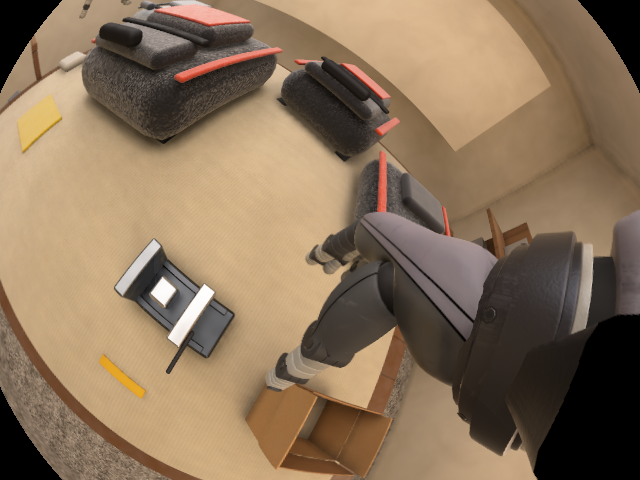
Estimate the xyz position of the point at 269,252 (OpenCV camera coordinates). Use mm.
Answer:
(-127, 31, 523)

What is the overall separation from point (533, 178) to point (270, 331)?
2.859 meters

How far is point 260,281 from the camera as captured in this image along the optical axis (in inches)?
19.04

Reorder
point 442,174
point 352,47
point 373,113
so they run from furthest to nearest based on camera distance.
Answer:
point 442,174 > point 352,47 > point 373,113

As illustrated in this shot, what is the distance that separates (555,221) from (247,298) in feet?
7.796

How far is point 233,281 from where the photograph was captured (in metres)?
0.449

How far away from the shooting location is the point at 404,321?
0.196ft

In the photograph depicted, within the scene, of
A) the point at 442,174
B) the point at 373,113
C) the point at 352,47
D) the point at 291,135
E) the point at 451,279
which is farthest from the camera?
the point at 442,174

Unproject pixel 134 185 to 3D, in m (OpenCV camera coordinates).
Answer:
(-0.467, -0.137, 0.378)

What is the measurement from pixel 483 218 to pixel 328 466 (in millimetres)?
2672

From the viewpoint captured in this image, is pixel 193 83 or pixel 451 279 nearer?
pixel 451 279

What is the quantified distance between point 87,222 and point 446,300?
630mm

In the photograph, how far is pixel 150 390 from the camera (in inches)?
10.02

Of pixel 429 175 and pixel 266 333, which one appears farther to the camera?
pixel 429 175

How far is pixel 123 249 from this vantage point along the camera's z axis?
12.87 inches

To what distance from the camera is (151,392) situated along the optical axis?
254 mm

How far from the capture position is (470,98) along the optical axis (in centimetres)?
106.9

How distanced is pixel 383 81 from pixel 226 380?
2.417 m

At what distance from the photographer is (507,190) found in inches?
68.62

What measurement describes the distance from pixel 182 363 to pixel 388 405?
5.663 ft

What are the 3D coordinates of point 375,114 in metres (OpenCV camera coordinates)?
(0.201, -0.456, 0.660)

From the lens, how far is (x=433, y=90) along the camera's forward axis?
1.178 meters
